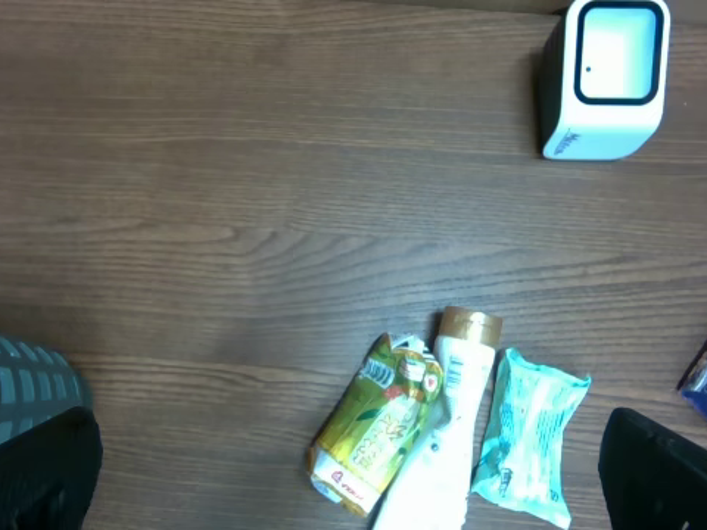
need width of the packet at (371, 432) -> My estimate is 6.5cm.
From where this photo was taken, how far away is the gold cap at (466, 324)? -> I'd estimate 37.6cm.
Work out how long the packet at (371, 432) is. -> I'd say 13.5cm.
